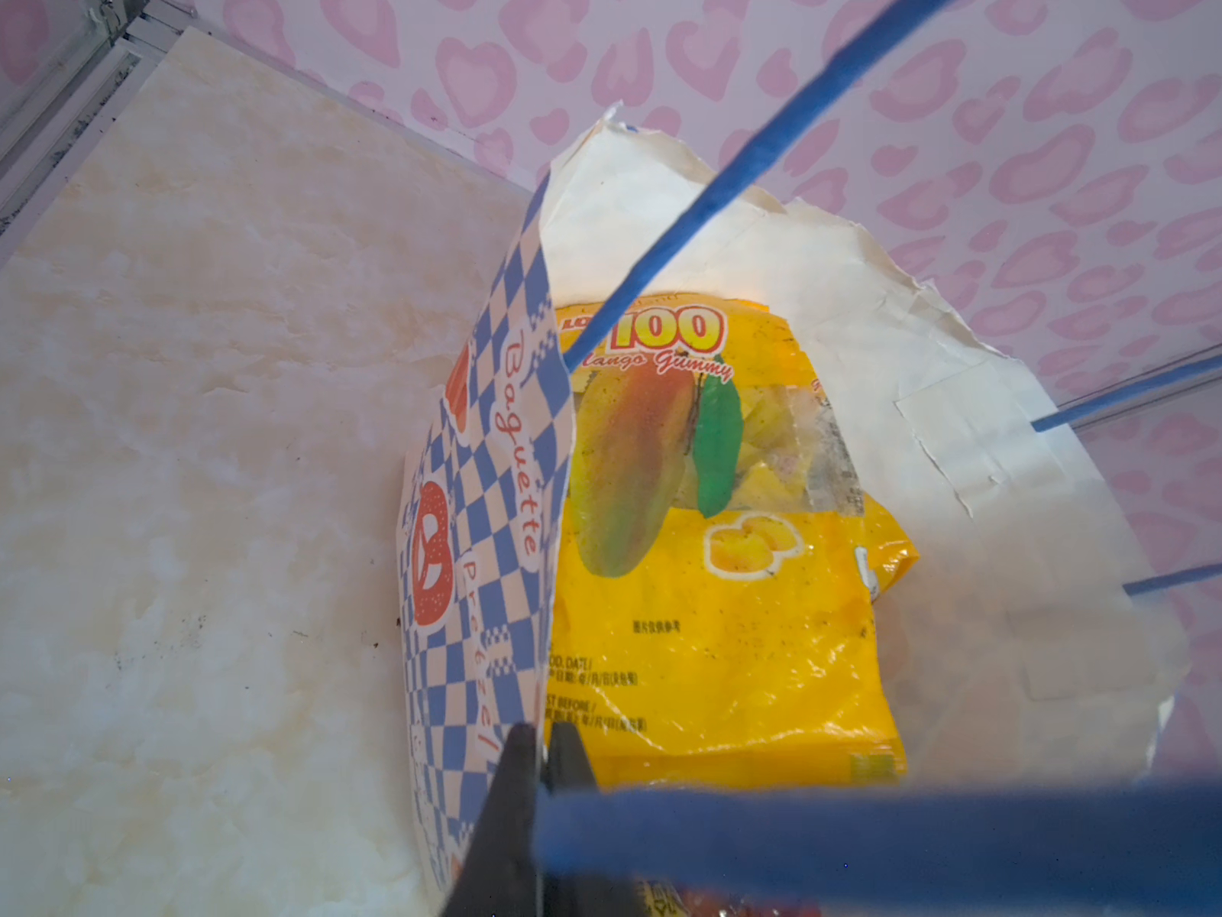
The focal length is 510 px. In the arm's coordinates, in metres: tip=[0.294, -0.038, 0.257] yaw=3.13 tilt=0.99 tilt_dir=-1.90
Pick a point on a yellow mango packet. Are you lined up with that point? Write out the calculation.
Yellow mango packet: at (698, 572)
Going straight down, the gripper lands at: (456, 745)
Offset right in the picture: about 0.071 m
Offset up in the picture: about 0.046 m
Picture right, in the arm's axes = (cos(yaw), sin(yaw)) = (cos(3.13), sin(3.13)) = (-1.000, 0.012)
Picture up, in the arm's axes = (-sin(yaw), cos(yaw)) = (-0.012, -1.000)
Move = offset right * picture right + offset up * picture up = 0.071 * (-1.000, 0.012) + 0.046 * (-0.012, -1.000) = (-0.072, -0.045) m
Target = tip + move = (0.294, -0.038) + (-0.072, -0.045) = (0.222, -0.083) m
Distance to move = sqrt((-0.072)^2 + (-0.045)^2) = 0.085 m
Lined up (within 0.02 m)? 0.085 >= 0.02, so no
